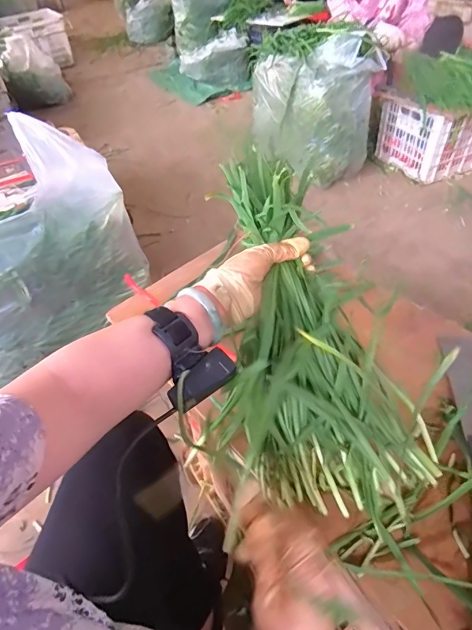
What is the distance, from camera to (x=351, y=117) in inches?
58.42

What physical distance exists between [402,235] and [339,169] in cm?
40.9

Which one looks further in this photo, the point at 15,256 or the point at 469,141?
the point at 469,141

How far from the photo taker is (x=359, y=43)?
1368 millimetres

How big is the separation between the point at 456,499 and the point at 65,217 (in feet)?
2.548

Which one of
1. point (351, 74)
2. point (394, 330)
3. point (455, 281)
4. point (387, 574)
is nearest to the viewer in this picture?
point (387, 574)

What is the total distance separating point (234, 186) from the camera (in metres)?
0.494

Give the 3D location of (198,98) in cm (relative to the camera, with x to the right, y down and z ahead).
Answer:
(-23.6, -138.0, 250.5)

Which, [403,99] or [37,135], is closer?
[37,135]

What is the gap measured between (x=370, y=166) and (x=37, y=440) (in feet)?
6.199

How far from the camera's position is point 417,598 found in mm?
402

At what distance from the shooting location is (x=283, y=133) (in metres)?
1.661

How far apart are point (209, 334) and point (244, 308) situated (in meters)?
0.055

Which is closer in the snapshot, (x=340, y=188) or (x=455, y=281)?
(x=455, y=281)

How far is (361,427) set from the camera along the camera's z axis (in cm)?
41.6

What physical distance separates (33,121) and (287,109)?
1125mm

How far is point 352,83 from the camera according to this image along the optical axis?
1.447 meters

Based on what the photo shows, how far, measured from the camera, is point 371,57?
4.666 ft

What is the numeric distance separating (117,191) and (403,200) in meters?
1.247

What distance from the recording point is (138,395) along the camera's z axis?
360mm

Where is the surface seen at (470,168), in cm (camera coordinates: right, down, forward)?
(103.1, -64.4, 173.0)

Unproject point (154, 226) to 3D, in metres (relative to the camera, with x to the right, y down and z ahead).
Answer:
(-0.349, -0.381, 1.684)

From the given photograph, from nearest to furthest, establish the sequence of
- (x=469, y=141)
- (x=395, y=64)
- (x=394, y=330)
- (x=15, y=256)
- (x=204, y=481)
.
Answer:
(x=394, y=330) → (x=15, y=256) → (x=204, y=481) → (x=469, y=141) → (x=395, y=64)
